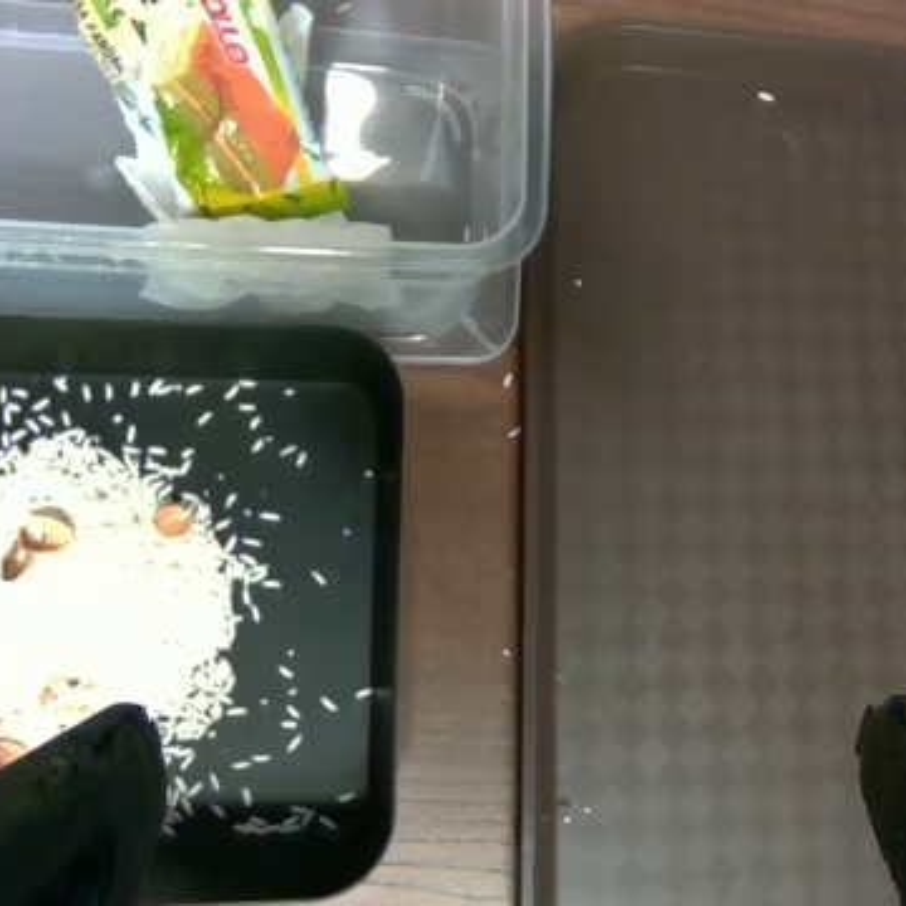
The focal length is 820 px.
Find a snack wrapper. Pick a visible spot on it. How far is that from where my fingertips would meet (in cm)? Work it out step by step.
Where the fingertips would meet: pixel (499, 743), depth ≈ 9.5 cm
Snack wrapper: pixel (190, 54), depth ≈ 25.1 cm
Ahead = object depth - fingertip depth = 25.1 - 9.5 = 15.6 cm
Right of the fingertips ≈ -9.7 cm
Down from the fingertips ≈ -15.7 cm
Distance = sqrt(ahead^2 + right^2 + down^2) = sqrt(15.6^2 + (-9.7)^2 + (-15.7)^2) = 24.2 cm
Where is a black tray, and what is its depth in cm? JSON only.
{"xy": [325, 391], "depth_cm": 31.9}
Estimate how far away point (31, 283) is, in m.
0.252
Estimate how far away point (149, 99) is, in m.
0.257
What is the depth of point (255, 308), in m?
0.282
